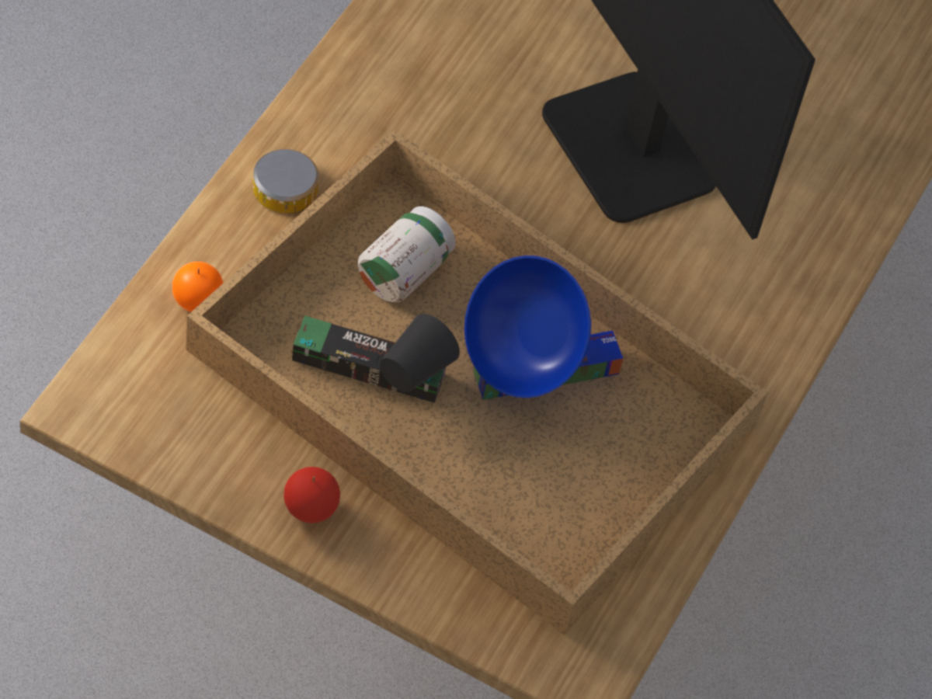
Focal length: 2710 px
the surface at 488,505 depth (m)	3.3
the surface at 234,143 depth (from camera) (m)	4.5
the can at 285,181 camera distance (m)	3.5
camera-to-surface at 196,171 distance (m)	4.4
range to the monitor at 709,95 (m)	3.3
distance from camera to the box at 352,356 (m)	3.3
